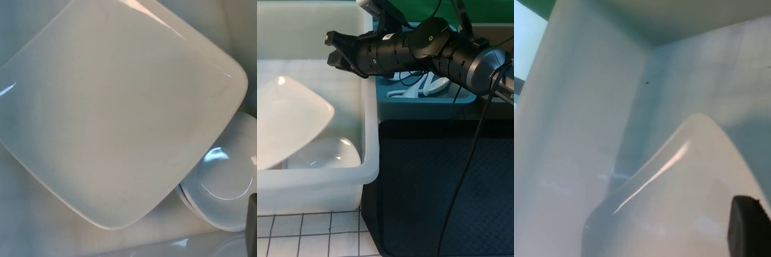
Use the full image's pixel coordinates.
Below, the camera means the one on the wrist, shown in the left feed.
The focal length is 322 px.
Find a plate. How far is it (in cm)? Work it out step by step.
Position in the image: (106, 107)
Opposite edges: (39, 181), (183, 21)
Span in the image = sqrt((183 - 39)**2 + (181 - 21)**2) = 215 px
Actual span ~ 27.0 cm
Distance from the camera = focal length * actual span / span in the image = 322 * 27.0 / 215 = 40.4 cm
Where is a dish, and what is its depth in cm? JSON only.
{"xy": [234, 178], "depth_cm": 40.0}
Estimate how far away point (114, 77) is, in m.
0.410
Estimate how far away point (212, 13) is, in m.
0.468
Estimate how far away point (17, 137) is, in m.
0.368
